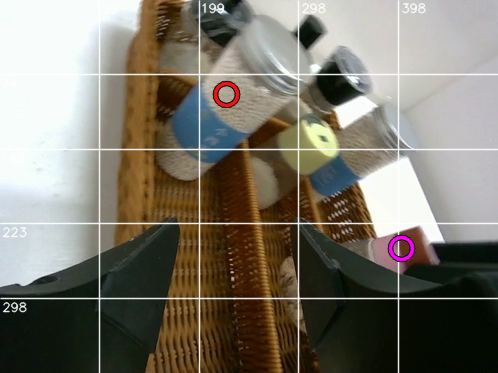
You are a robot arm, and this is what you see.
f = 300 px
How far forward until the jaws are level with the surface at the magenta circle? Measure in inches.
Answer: Roughly 0.5in
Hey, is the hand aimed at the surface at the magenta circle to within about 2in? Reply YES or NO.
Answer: NO
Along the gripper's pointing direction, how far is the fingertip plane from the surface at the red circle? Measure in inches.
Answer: Roughly 4.1in
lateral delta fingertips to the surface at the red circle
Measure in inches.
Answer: Left by 0.3in
